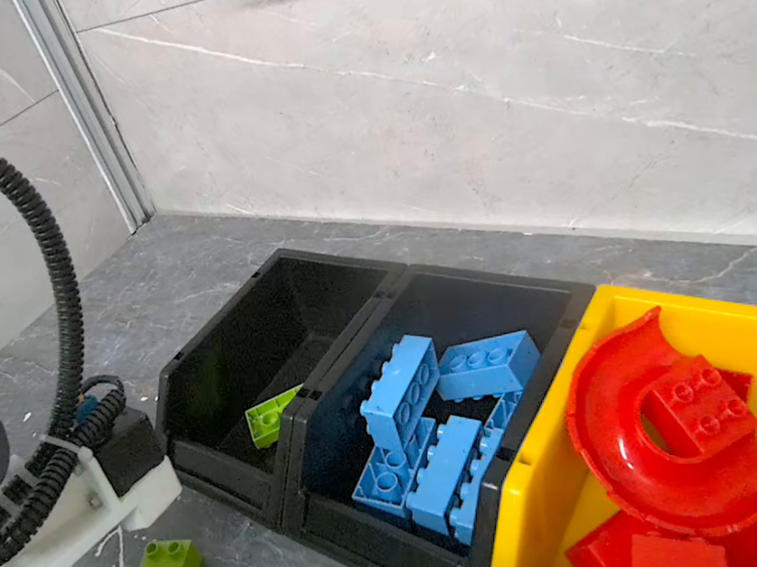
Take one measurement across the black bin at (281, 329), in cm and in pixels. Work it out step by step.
True span ≈ 18.4 cm
Edge pixels: (201, 490), (314, 254)
Span in pixels = √((314 − 201)² + (490 − 254)²) = 262 px
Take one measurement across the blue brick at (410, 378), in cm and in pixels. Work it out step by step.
True span ≈ 6.9 cm
Edge pixels: (375, 442), (431, 341)
Span in pixels = √((431 − 375)² + (442 − 341)²) = 115 px
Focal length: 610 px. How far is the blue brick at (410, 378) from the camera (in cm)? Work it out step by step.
Depth = focal length × true span ÷ span in pixels = 610 × 6.9 ÷ 115 = 36.6 cm
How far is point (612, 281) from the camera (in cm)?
45.5
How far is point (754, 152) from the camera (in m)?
0.436
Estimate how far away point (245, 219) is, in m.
0.739
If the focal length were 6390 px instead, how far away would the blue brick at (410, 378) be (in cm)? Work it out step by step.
Depth = focal length × true span ÷ span in pixels = 6390 × 6.9 ÷ 115 = 383.4 cm
